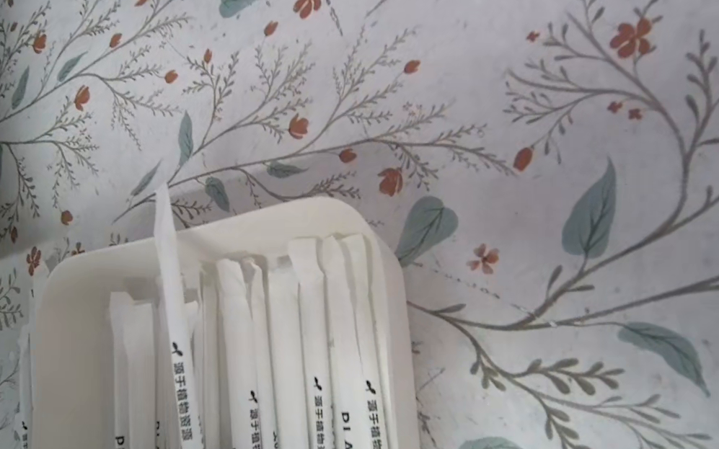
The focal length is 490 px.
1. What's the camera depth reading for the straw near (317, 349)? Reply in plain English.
The straw near (317, 349) sits about 21 cm away.
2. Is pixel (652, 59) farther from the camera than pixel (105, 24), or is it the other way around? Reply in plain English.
Probably pixel (105, 24).
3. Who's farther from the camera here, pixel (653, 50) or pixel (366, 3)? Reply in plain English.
The farther one is pixel (366, 3).
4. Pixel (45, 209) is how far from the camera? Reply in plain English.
Maybe 31 cm.
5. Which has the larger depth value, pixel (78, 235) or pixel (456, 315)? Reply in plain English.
Pixel (78, 235) sits farther back.
